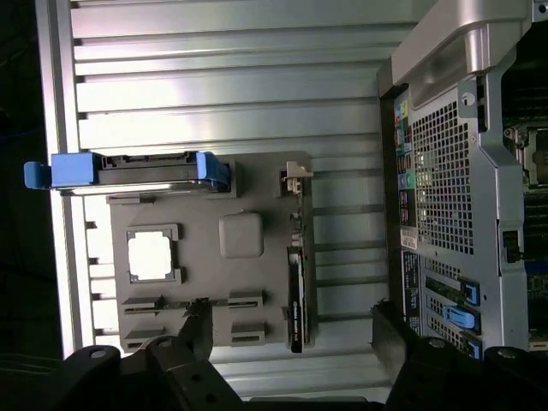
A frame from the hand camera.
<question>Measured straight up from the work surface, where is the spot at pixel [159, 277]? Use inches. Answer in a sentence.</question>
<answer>The spot at pixel [159, 277] is 0.8 in above the work surface.</answer>
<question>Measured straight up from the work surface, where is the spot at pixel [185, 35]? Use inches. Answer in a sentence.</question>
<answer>Measured up from the work surface, the spot at pixel [185, 35] is at 0.0 in.</answer>
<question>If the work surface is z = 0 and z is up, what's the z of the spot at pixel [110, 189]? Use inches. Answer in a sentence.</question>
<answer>Relative to the work surface, the height of the spot at pixel [110, 189] is 6.0 in.</answer>
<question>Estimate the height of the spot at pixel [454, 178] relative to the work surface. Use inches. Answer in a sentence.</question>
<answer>The spot at pixel [454, 178] is 4.7 in above the work surface.</answer>
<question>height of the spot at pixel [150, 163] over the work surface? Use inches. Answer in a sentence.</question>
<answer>Measured up from the work surface, the spot at pixel [150, 163] is at 6.1 in.</answer>
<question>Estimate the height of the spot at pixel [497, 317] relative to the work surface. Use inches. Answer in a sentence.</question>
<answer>Relative to the work surface, the height of the spot at pixel [497, 317] is 6.3 in.</answer>
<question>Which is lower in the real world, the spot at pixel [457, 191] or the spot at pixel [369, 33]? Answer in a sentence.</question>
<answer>Of the spot at pixel [457, 191] and the spot at pixel [369, 33], the spot at pixel [369, 33] is lower.</answer>
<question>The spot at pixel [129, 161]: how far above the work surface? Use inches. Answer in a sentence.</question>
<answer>The spot at pixel [129, 161] is 6.0 in above the work surface.</answer>
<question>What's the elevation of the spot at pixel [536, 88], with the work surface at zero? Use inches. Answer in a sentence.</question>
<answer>Measured up from the work surface, the spot at pixel [536, 88] is at 0.6 in.</answer>
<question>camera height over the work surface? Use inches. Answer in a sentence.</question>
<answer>The camera is 14.5 in above the work surface.</answer>
